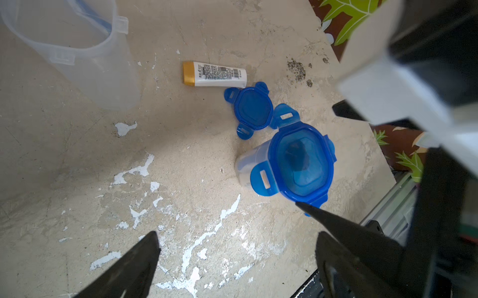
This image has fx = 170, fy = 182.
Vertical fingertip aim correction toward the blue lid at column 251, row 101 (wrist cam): Up
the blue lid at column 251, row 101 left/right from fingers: 2.8 centimetres to the right
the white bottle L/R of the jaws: Left
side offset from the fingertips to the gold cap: 8.7 centimetres to the left
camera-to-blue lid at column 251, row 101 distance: 34.3 centimetres
